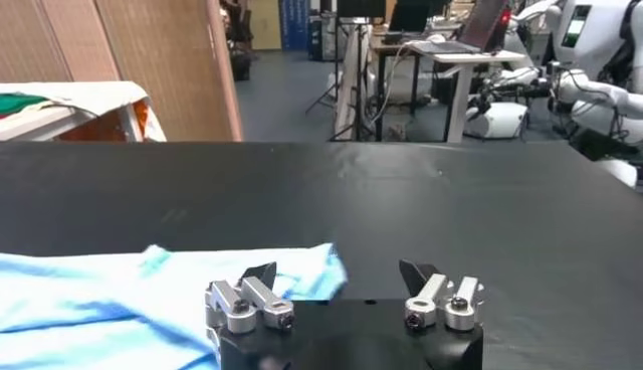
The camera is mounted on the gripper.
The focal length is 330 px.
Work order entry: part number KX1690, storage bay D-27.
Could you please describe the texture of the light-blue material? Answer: It looks soft and wrinkled, with visible folds and creases.
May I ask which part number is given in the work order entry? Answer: Part number KX1690.
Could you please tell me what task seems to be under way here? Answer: A gripper seems to be handling or getting ready to handle some soft fabric on a table.
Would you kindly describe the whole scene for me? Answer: A two-fingered gripper is held over a dark tabletop, with light-blue fabric lying at the lower left. Behind the table is a cluttered workspace with desks, a laptop, cables and white robotic equipment. Wood-toned panels stand at the upper left, beside a white surface with cloth draped on it.
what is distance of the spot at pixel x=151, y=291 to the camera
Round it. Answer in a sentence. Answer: I'd say 29 centimeters.
